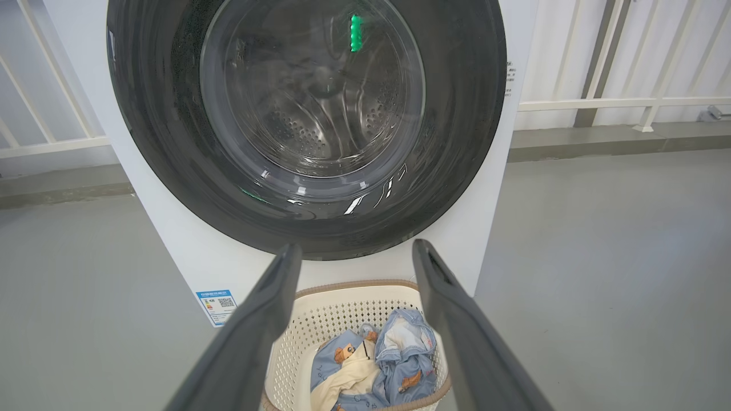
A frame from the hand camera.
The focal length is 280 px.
In camera coordinates, the spot at pixel (566, 318) has a depth of 56.8 cm.
In camera coordinates, the spot at pixel (76, 184) has a depth of 113.5 cm.
In camera coordinates, the spot at pixel (266, 194) has a depth of 42.1 cm.
In camera coordinates, the spot at pixel (217, 239) has a depth of 45.8 cm.
